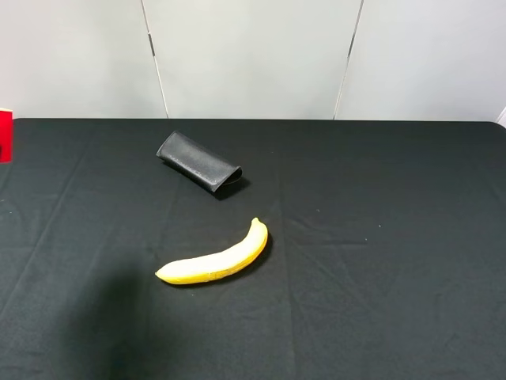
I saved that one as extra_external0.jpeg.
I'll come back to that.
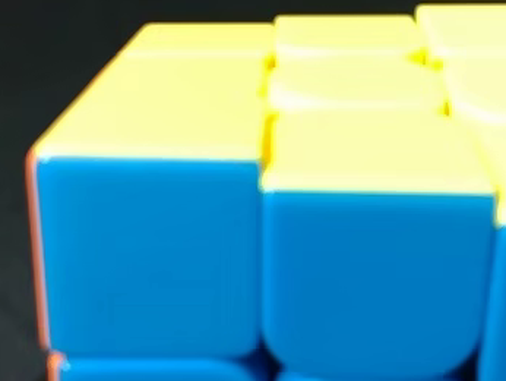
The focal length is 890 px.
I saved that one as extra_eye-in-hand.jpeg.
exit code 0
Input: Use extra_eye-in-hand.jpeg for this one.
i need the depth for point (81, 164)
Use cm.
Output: 7 cm
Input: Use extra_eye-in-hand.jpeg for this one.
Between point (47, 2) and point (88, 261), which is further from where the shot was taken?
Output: point (47, 2)
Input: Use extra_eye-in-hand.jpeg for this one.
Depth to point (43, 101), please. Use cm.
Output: 41 cm
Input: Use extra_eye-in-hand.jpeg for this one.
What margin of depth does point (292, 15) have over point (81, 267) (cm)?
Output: 34 cm
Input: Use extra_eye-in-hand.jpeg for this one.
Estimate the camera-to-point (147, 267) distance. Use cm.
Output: 7 cm
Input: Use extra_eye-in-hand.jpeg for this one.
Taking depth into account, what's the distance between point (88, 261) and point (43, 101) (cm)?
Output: 35 cm
